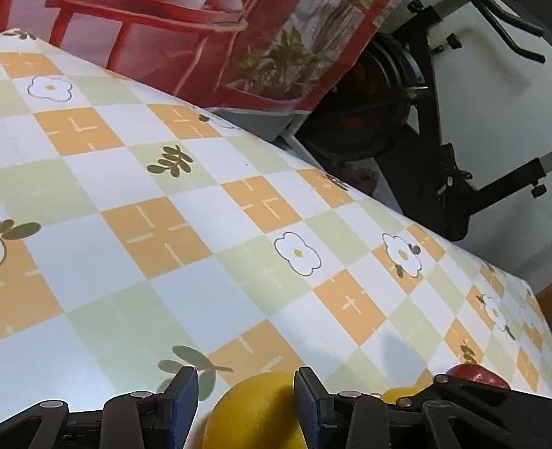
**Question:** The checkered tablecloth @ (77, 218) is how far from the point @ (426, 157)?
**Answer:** about 4.0 feet

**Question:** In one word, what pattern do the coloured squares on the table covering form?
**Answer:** Checkered

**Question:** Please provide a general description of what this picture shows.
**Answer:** The picture shows a close view of a covered table with a rounded yellow-orange object beside dark gripper fingers in the foreground, and a reddish structure and dark equipment in the background.

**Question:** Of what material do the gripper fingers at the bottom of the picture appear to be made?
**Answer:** Apparently black plastic

